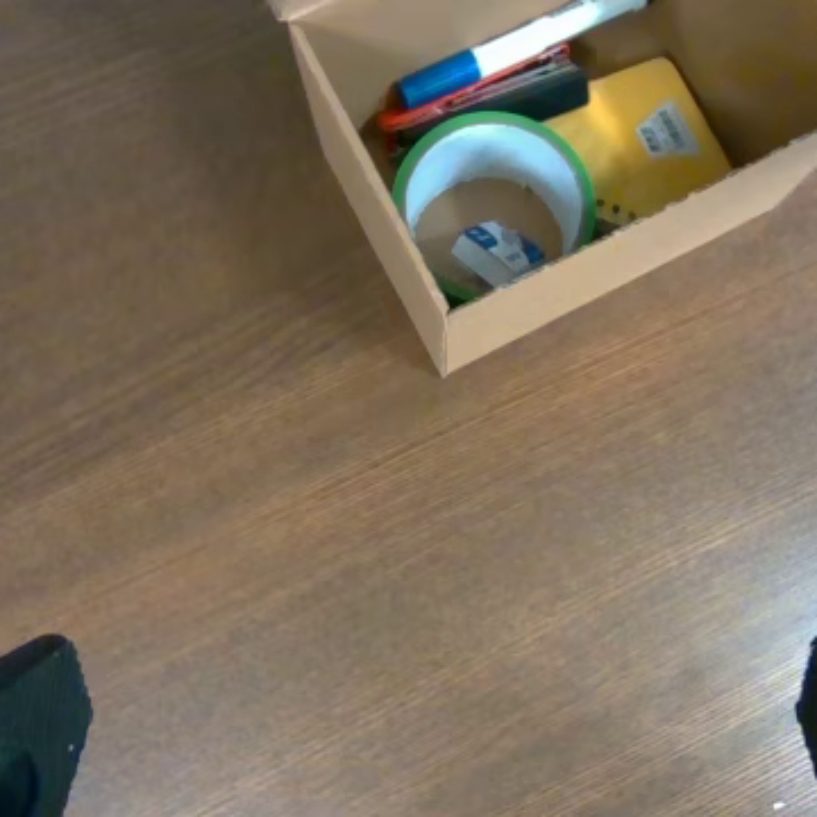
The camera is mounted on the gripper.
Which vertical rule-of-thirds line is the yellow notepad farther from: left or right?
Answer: left
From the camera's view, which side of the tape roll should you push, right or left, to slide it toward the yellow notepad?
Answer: left
